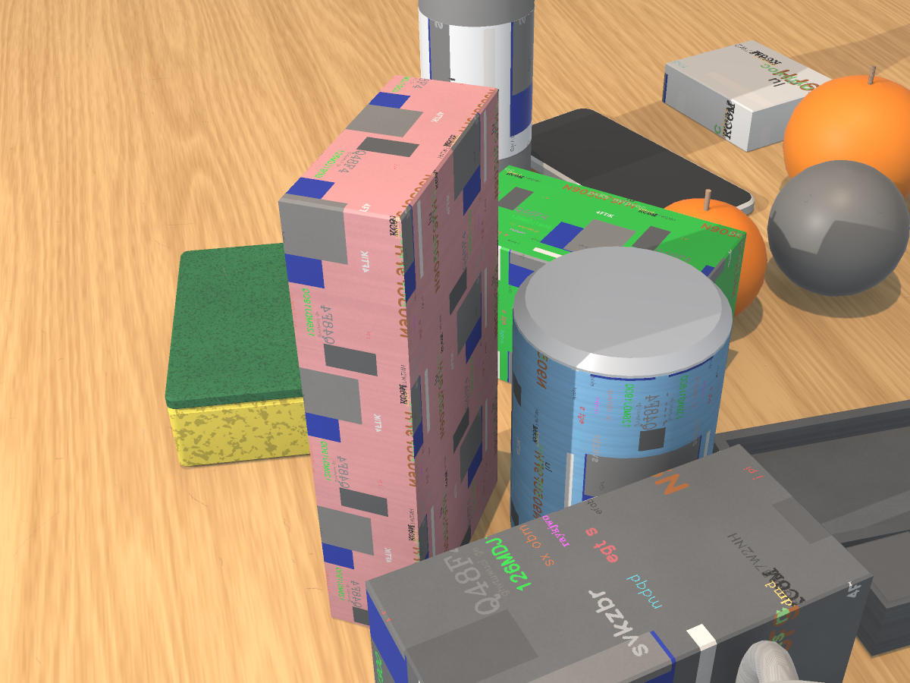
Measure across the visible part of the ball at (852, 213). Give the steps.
True span ≈ 6.5 cm
Edge pixels: (788, 277), (888, 178)
Apparent span = √((888 − 788)² + (277 − 178)²) = 141 px
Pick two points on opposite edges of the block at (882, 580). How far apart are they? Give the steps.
True span ≈ 3.8 cm
Edge pixels: (877, 539), (891, 649)
Apparent span = √((891 − 877)² + (649 − 539)²) = 111 px
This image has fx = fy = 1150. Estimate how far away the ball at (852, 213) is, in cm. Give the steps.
Distance from the camera = focal length × true span ÷ apparent span = 1150 × 6.5 ÷ 141 = 53.0 cm
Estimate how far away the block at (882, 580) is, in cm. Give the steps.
Distance from the camera = focal length × true span ÷ apparent span = 1150 × 3.8 ÷ 111 = 39.4 cm
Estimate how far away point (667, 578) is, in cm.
33.7
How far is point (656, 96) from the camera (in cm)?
76.8
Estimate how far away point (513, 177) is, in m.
0.535
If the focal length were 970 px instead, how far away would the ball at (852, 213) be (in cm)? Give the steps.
Distance from the camera = focal length × true span ÷ apparent span = 970 × 6.5 ÷ 141 = 44.7 cm
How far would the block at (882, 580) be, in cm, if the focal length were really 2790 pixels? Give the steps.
Distance from the camera = focal length × true span ÷ apparent span = 2790 × 3.8 ÷ 111 = 95.5 cm
